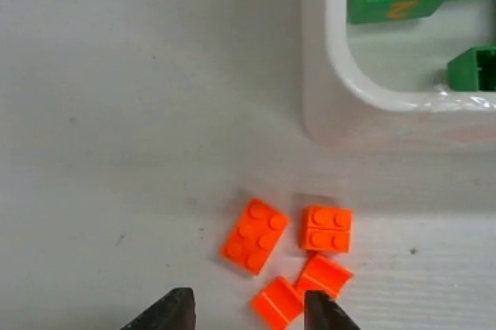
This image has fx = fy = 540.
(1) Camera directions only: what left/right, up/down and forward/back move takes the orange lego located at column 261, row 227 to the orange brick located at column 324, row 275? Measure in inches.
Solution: 0.9 inches to the right, 0.7 inches down, 0.3 inches forward
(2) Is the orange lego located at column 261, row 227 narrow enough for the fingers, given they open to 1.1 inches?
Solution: yes
